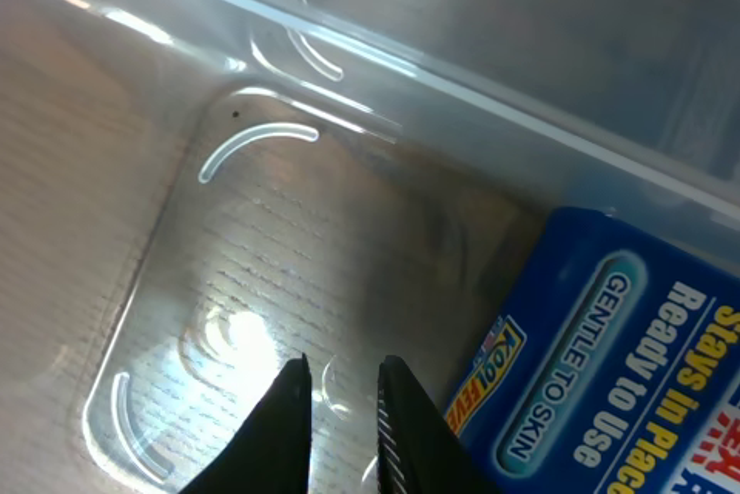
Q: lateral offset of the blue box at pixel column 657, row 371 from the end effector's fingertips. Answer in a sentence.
It's 6.8 centimeters to the right.
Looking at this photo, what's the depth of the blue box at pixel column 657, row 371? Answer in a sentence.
That's 10.8 centimeters.
